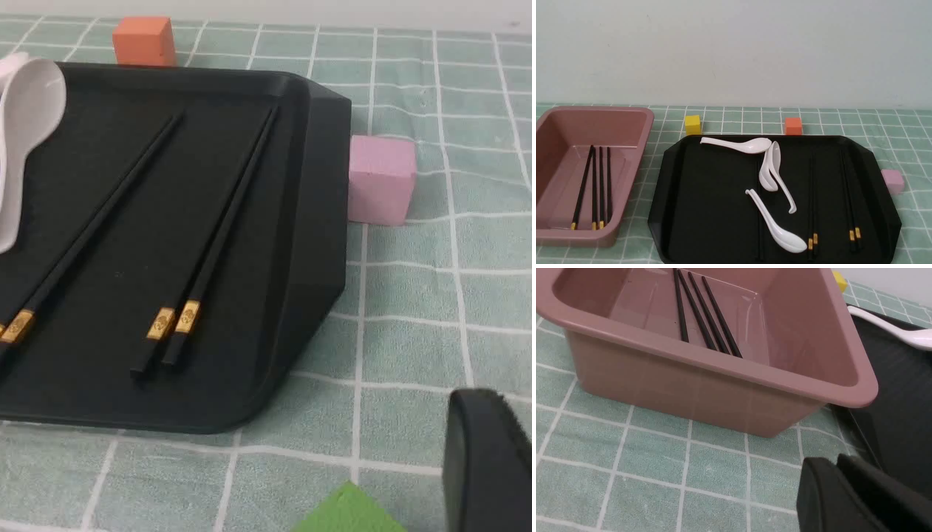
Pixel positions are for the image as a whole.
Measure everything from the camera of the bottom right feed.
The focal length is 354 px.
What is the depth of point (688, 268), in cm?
44.7
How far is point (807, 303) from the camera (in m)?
0.342
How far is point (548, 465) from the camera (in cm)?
22.6
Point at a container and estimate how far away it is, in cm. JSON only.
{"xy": [697, 355], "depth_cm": 20.1}
